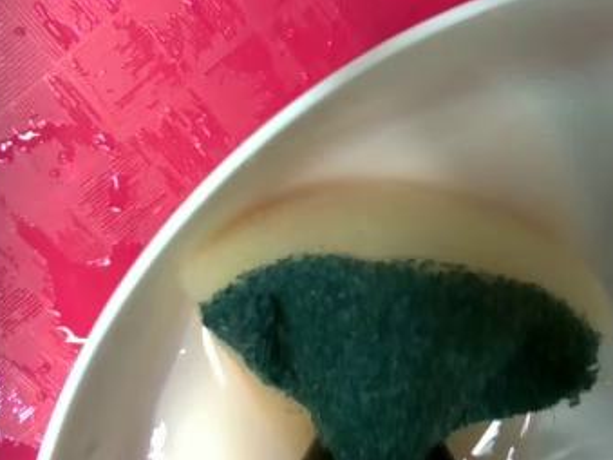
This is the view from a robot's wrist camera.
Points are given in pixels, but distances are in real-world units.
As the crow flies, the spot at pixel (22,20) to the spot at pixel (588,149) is 3.3 in.
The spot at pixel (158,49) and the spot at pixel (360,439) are 2.3 in apart.
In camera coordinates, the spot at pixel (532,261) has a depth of 3.5 in.
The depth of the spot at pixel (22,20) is 3.3 in.
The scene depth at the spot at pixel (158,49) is 3.3 in.
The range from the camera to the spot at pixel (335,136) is 3.4 in.
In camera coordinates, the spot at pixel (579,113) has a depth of 3.4 in.
